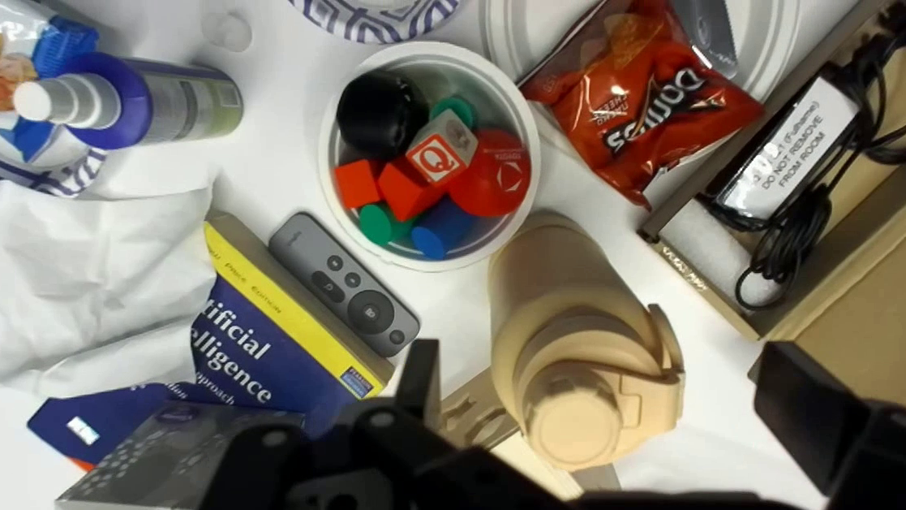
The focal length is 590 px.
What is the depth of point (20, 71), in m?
0.396
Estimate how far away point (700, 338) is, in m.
0.514
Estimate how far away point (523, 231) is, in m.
0.442
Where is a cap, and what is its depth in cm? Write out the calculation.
Pixel: (76, 100)
Endpoints: (67, 75), (67, 124)
Size in pixels = 124 - 75 = 49 px
True size ≈ 2.4 cm
Depth = focal length * true size / size in pixels = 590 * 2.4 / 49 = 28.9 cm
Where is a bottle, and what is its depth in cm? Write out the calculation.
Pixel: (130, 102)
Endpoints: (122, 148), (134, 60)
Size in pixels = sqrt((134 - 122)^2 + (148 - 60)^2) = 89 px
True size ≈ 5.0 cm
Depth = focal length * true size / size in pixels = 590 * 5.0 / 89 = 33.1 cm
